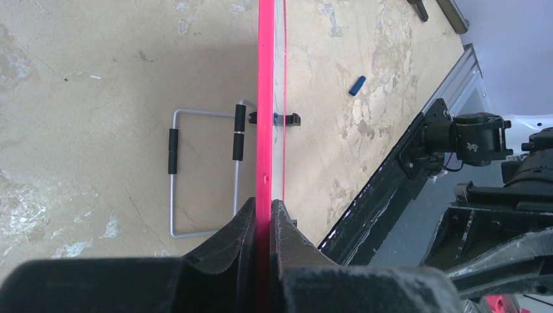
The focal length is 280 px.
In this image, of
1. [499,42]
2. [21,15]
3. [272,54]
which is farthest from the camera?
[499,42]

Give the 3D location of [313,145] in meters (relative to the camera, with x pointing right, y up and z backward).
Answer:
(0.052, 0.021, -0.442)

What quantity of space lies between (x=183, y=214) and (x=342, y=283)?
0.335m

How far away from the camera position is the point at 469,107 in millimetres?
695

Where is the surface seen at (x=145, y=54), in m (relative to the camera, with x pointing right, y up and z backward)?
(-0.151, 0.116, -0.309)

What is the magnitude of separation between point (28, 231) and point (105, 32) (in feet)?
0.686

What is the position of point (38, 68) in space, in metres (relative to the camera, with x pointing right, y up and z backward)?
(-0.229, 0.085, -0.262)

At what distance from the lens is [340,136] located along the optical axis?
1.545 ft

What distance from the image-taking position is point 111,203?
11.74 inches

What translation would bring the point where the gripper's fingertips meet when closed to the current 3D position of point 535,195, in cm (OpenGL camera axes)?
(20.0, -0.3, -6.1)

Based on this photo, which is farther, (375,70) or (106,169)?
(375,70)

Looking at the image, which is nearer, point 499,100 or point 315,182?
point 315,182

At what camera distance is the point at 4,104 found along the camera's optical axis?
0.823ft

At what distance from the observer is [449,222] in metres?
0.242

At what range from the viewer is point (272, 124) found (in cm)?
11.2

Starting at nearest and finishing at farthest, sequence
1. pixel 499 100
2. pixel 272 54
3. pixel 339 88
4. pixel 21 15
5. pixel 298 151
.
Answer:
1. pixel 272 54
2. pixel 21 15
3. pixel 298 151
4. pixel 339 88
5. pixel 499 100

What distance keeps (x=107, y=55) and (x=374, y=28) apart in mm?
431

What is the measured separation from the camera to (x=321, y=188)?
1.490ft

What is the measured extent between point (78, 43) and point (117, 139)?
100 mm

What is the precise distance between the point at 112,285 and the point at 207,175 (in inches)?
12.95

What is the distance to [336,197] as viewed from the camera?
1.552 ft

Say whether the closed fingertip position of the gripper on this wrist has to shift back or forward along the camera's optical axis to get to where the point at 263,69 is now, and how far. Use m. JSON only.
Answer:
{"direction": "back", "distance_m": 0.037}

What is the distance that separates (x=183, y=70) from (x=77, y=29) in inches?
4.16

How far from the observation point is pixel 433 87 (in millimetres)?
613

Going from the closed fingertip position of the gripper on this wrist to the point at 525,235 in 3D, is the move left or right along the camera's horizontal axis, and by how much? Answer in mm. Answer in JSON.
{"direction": "right", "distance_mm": 178}

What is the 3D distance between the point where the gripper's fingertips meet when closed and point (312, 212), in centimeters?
31.1

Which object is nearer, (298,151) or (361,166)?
(298,151)
